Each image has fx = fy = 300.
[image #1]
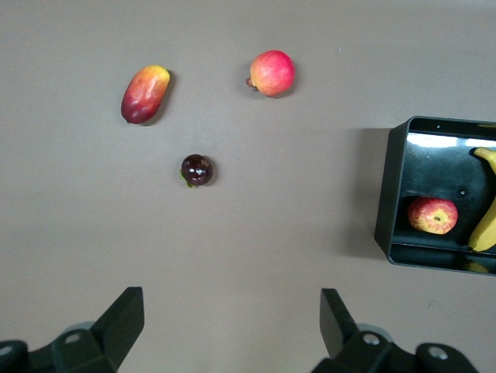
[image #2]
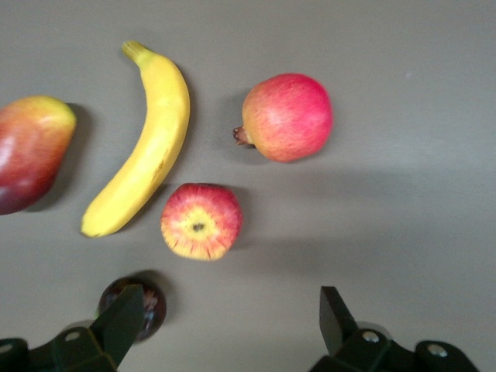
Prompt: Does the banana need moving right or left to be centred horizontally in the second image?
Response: right

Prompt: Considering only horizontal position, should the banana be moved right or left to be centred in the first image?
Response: left

